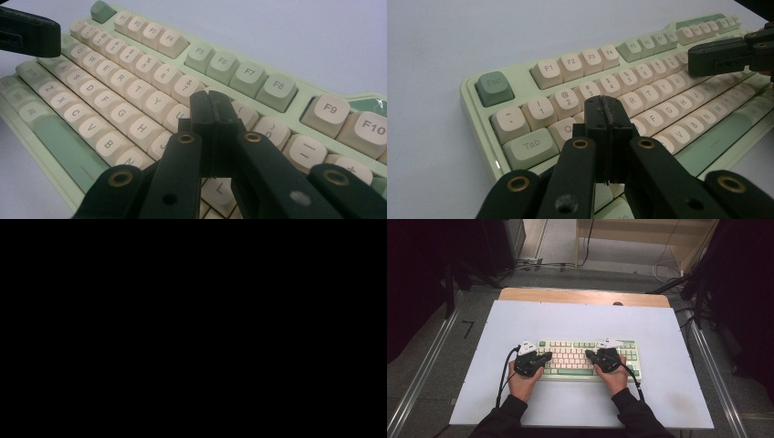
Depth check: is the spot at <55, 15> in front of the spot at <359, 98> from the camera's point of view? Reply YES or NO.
NO

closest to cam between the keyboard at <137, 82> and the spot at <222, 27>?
The keyboard at <137, 82>

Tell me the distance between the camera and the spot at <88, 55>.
16 cm

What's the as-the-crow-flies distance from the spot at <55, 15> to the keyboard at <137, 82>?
23 cm

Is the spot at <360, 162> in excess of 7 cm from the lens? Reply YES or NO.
YES

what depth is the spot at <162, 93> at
13 cm

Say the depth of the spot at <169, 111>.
12 cm

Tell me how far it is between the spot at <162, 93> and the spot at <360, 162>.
11 cm

